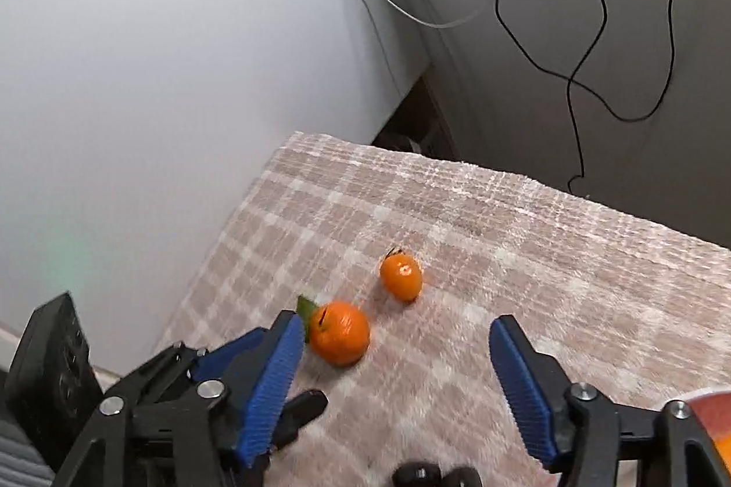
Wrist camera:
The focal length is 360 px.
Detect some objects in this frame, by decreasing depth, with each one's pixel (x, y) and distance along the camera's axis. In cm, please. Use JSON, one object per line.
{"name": "orange fruit", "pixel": [401, 274], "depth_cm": 21.2}
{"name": "orange fruit", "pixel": [339, 332], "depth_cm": 19.7}

